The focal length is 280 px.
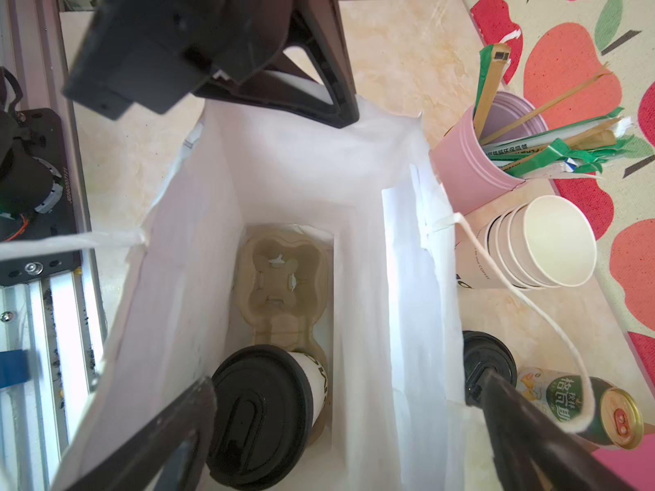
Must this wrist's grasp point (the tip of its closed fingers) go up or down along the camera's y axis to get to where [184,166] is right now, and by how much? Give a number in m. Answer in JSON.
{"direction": "up", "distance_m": 0.082}

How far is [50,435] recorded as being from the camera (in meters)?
0.305

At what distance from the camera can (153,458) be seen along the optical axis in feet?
0.253

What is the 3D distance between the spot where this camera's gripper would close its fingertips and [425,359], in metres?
0.053

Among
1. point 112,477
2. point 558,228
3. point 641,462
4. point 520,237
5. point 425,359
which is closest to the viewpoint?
point 112,477

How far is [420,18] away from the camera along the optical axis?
0.512 m

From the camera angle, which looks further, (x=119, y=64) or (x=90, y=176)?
(x=90, y=176)

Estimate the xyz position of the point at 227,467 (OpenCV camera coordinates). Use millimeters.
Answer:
(-66, 140, 198)

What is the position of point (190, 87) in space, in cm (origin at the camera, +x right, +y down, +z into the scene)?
(-3.9, -4.3, 8.1)

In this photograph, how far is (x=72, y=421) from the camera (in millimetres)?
310

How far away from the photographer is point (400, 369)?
0.147 m

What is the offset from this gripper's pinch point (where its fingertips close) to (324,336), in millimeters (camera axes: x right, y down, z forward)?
(-8, 56, 241)

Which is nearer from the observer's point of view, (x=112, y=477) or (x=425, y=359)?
(x=112, y=477)

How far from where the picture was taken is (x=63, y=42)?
1.282 feet

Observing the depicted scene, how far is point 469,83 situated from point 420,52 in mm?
109

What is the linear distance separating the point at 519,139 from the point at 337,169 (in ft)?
0.815

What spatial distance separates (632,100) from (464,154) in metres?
0.329

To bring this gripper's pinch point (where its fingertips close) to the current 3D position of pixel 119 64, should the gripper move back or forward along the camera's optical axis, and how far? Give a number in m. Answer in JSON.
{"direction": "back", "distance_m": 0.024}

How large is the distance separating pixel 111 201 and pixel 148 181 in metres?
0.046

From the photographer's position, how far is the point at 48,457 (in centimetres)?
30.1

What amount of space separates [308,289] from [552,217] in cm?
28.4

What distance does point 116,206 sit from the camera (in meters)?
0.358

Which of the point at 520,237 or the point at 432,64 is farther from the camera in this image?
the point at 432,64

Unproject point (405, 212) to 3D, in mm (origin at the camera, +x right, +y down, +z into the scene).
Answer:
(45, -17, 152)

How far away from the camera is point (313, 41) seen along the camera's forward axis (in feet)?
0.323

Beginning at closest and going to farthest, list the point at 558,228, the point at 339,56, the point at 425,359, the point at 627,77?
the point at 339,56, the point at 425,359, the point at 558,228, the point at 627,77

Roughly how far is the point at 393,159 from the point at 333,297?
0.220 metres
